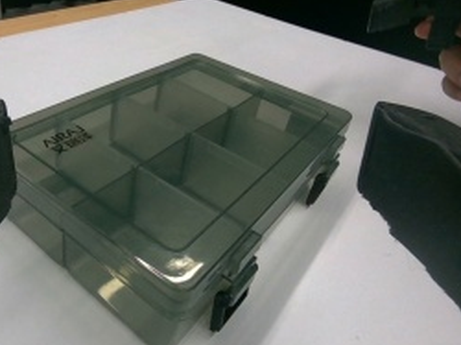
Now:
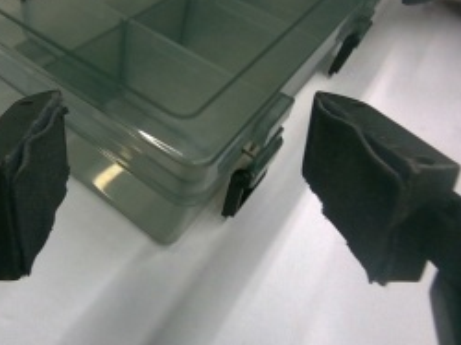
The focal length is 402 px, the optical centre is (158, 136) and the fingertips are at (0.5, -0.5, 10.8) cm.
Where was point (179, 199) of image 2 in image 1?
[171, 315]
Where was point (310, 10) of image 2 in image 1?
[282, 157]
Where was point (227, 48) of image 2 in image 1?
[214, 191]
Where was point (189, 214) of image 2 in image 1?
[180, 328]
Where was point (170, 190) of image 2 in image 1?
[164, 308]
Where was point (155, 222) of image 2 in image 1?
[154, 334]
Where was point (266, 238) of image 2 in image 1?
out of view
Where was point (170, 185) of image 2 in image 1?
[163, 303]
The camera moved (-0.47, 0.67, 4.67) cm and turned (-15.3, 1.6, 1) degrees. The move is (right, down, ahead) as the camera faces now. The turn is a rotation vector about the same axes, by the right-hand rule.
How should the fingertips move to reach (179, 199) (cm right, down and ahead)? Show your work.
In image 1: (171, 315)
Lens distortion: small
Without the rotation = (171, 315) rotated by (15.3, -1.6, -1) degrees = (161, 197)
Shift in x = 161 − 179 = -18 px
Pixels from centre = 161 − 158 = 3 px
Depth = (focal length × move right − pixels from centre × move ahead) / shift = (402 × (-0.47) − 3 × 4.67) / (-18) = (-188.94 − 14.01) / (-18) = -202.95 / (-18) = 11.3 cm
Right of the camera = (x − centre x) × depth / focal length = (179 − 158) × 11.3 / 402 = 0.6 cm
Down from the camera = (y − centre y) × depth / focal length = (199 − 136) × 11.3 / 402 = 1.8 cm
From the fingertips = (right, down, depth) − fingertips = (0.6, 1.8, 11.3) − (0.5, -0.5, 10.8) = (0.1, 2.3, 0.5) cm
Between the fingers? no
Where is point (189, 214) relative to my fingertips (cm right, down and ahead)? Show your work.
In image 1: (180, 328)
Lens distortion: small
Without the rotation = (180, 328) rotated by (15.3, -1.6, -1) degrees = (170, 208)
Shift in x = 170 − 189 = -19 px
Pixels from centre = 170 − 158 = 12 px
Depth = (focal length × move right − pixels from centre × move ahead) / shift = (402 × (-0.47) − 12 × 4.67) / (-19) = (-188.94 − 56.04) / (-19) = -244.98 / (-19) = 12.9 cm
Right of the camera = (x − centre x) × depth / focal length = (189 − 158) × 12.9 / 402 = 1.0 cm
Down from the camera = (y − centre y) × depth / focal length = (214 − 136) × 12.9 / 402 = 2.5 cm
From the fingertips = (right, down, depth) − fingertips = (1.0, 2.5, 12.9) − (0.5, -0.5, 10.8) = (0.5, 3.0, 2.1) cm
Between the fingers? no
